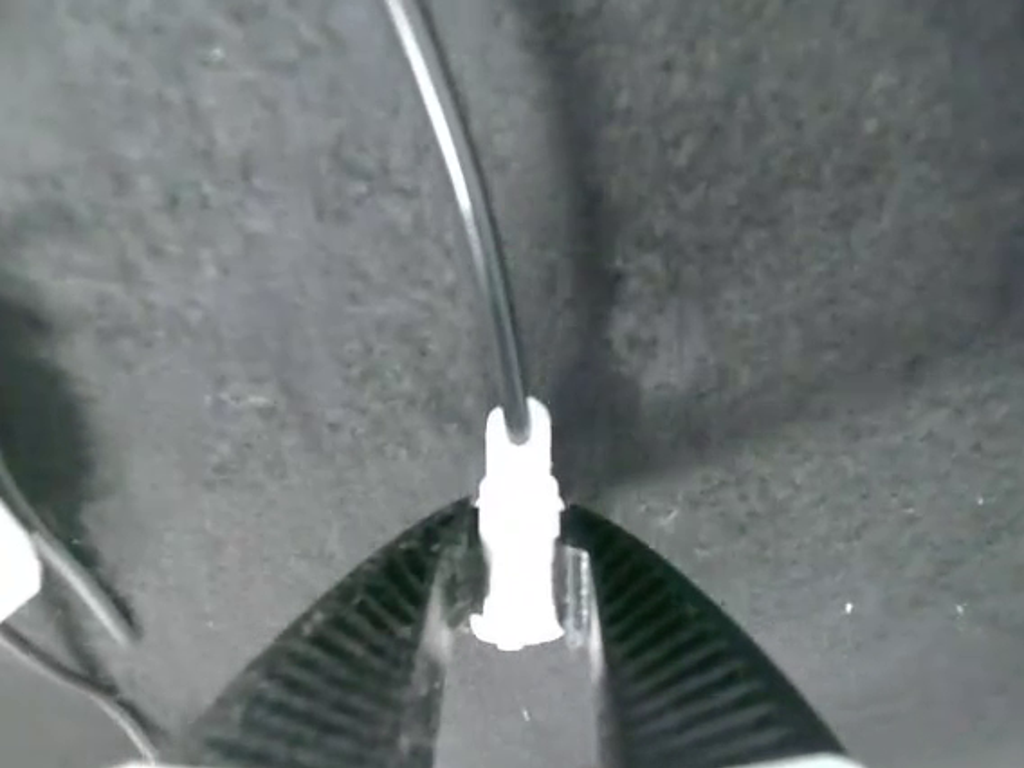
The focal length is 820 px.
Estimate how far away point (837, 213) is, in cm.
8.9
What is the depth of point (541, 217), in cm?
9.0
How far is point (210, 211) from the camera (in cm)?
9.2
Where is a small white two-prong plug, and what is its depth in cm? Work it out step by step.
Location: (520, 561)
Edge pixels: (478, 524), (559, 525)
Span in the image = √((559 − 478)² + (525 − 524)²) = 81 px
Real span ≈ 1.2 cm
Depth = focal length × real span / span in the image = 820 × 1.2 / 81 = 12.1 cm
